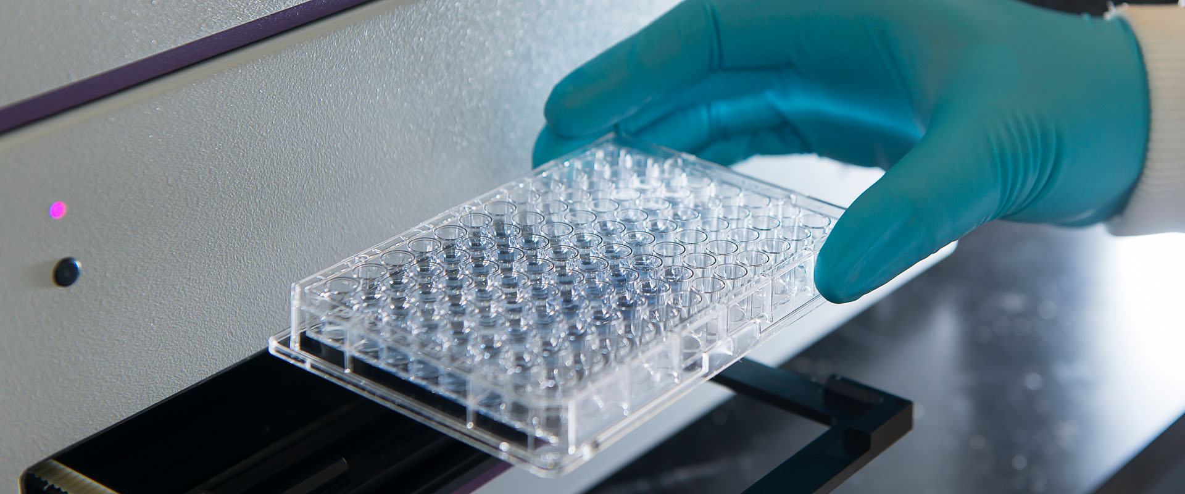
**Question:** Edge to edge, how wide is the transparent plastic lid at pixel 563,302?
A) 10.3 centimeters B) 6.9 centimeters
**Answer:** B

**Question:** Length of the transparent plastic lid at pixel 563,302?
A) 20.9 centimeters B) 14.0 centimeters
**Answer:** B

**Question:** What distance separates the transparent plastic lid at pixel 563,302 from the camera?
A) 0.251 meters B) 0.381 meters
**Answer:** B

